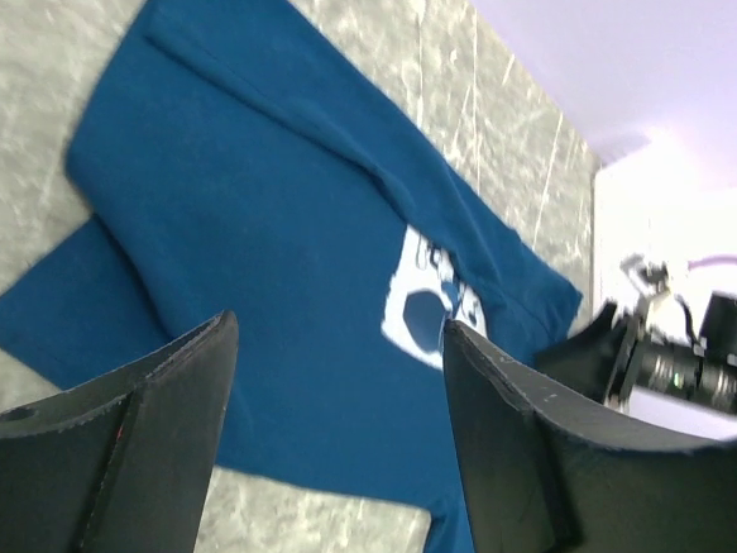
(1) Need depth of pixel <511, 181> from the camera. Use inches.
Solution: 24.0 inches
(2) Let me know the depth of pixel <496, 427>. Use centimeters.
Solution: 9.4 centimeters
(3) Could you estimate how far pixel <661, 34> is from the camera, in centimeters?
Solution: 57.9 centimeters
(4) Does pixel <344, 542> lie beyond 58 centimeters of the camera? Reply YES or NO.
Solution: NO
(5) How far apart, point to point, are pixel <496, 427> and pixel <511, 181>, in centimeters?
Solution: 55.5 centimeters
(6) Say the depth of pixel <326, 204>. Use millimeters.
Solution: 385 millimeters
